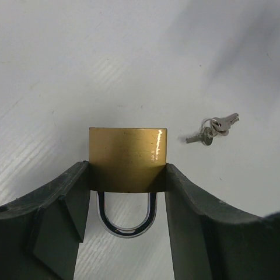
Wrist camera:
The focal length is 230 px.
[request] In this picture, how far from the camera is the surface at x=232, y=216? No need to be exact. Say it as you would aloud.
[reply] Seven centimetres
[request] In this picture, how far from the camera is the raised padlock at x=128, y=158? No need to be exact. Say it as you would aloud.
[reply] Fourteen centimetres
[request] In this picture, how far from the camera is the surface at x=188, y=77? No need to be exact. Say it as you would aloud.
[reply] Twenty-five centimetres
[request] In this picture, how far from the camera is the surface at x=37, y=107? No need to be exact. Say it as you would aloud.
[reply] Eighteen centimetres
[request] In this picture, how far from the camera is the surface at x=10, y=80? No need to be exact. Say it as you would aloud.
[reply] Eighteen centimetres
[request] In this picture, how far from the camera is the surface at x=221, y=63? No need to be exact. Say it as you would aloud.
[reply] Twenty-seven centimetres
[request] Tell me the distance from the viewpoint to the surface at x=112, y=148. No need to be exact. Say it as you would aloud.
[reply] Fourteen centimetres
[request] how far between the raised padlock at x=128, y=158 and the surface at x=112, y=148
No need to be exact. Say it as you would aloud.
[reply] One centimetre
